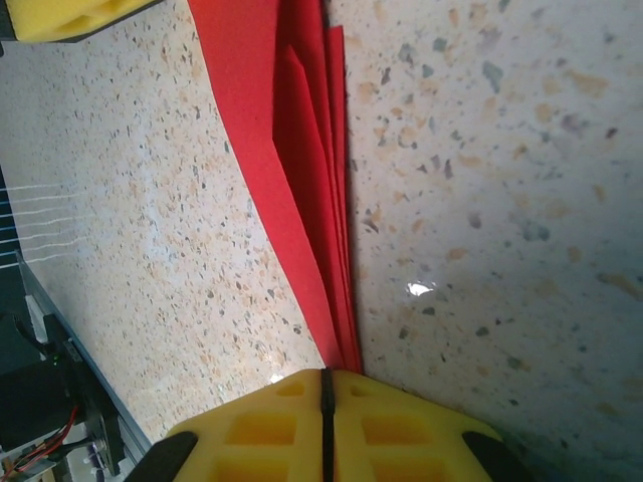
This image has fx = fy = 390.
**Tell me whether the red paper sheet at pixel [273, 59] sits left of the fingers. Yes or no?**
yes

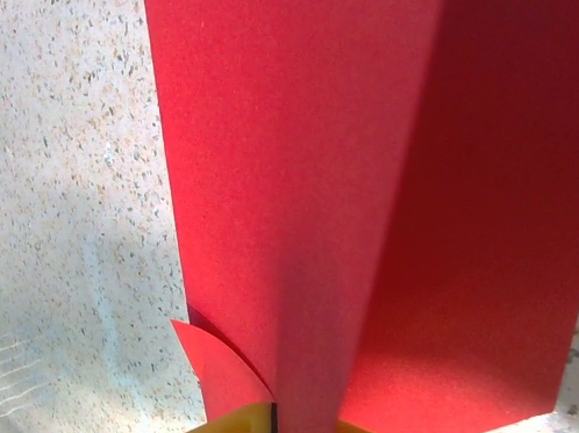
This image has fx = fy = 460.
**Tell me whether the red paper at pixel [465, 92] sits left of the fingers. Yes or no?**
no

